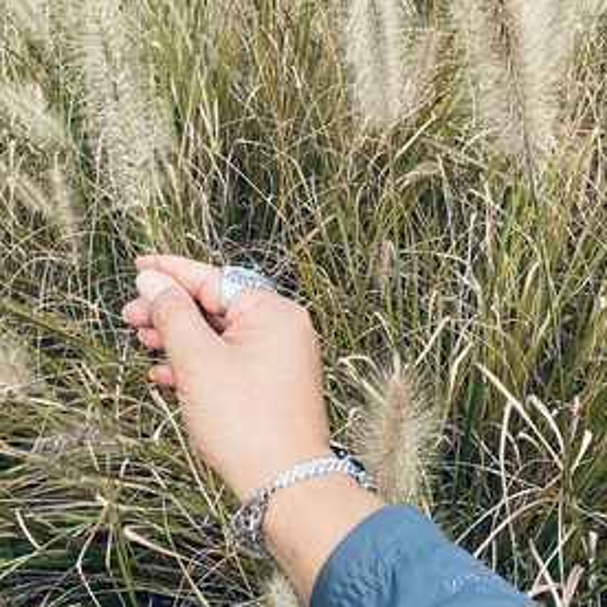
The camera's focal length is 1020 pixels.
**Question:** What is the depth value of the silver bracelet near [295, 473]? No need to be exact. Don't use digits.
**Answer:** Forty-two centimetres

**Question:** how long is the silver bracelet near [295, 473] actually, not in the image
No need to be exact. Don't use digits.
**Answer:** Six centimetres

